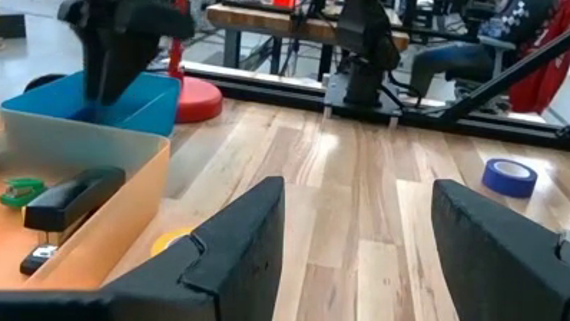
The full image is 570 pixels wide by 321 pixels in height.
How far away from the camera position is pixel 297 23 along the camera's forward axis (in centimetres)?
167.8

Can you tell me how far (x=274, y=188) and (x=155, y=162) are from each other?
1.116 feet

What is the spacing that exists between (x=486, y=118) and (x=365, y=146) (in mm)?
250

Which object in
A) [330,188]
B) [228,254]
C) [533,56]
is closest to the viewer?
[228,254]

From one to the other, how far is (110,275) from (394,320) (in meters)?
0.22

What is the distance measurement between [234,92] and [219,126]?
13.6 centimetres

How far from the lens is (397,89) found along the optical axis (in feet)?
2.63

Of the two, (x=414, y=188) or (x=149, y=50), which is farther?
(x=414, y=188)

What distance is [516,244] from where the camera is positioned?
7.2 cm

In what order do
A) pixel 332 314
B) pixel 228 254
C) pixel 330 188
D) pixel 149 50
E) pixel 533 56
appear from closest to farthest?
pixel 228 254 < pixel 332 314 < pixel 149 50 < pixel 330 188 < pixel 533 56

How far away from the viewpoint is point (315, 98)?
31.34 inches

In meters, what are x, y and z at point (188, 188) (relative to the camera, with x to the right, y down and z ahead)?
(-0.103, 0.029, 0.512)

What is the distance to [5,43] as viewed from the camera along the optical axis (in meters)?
3.99

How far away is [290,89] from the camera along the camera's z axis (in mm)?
828

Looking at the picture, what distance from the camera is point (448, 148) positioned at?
0.69 meters

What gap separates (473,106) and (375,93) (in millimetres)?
160

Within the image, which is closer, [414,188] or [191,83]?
[414,188]

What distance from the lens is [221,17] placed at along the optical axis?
1.80 metres

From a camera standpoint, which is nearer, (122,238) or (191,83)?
(122,238)

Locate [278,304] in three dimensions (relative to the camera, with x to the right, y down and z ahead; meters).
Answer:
(-0.004, 0.110, 0.367)

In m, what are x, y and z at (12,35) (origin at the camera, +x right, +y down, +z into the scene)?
(-2.333, -1.081, 4.066)

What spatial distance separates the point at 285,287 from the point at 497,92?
518mm

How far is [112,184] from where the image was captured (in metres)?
0.44
